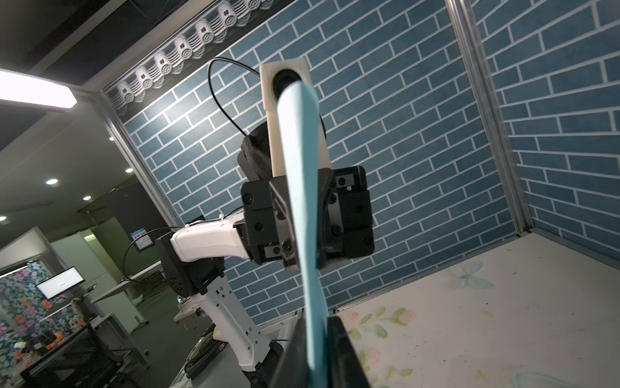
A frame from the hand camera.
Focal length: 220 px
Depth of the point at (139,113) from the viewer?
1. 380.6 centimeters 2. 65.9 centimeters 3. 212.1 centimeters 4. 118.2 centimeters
2
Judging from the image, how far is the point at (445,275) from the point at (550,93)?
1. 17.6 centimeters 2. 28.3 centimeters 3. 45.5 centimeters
3
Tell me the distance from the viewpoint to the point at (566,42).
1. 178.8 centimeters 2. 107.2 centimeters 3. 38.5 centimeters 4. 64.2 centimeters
3
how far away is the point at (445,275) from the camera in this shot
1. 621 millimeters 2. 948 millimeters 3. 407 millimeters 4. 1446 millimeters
1
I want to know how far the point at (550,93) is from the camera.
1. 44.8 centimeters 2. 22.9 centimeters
1
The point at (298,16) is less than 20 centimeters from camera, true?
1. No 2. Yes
1
